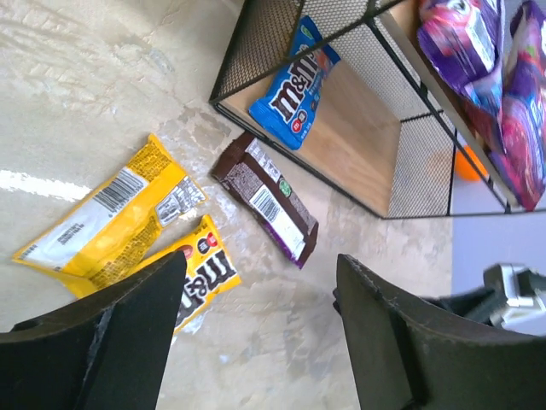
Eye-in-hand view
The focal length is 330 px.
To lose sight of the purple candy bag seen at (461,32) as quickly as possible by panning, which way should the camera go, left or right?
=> left
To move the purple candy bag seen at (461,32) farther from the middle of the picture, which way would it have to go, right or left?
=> right
